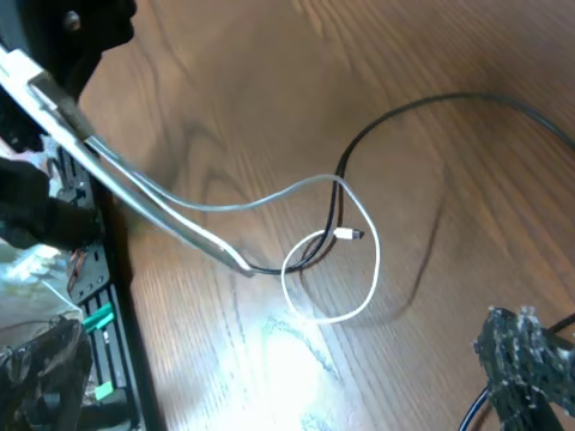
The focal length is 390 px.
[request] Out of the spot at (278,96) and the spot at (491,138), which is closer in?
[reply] The spot at (491,138)
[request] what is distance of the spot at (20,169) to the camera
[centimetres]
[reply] ~44.2 cm
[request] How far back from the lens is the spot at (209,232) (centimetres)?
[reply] ~47.2 cm
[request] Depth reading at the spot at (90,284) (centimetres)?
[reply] ~49.3 cm
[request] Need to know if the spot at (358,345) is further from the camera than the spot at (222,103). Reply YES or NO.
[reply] NO
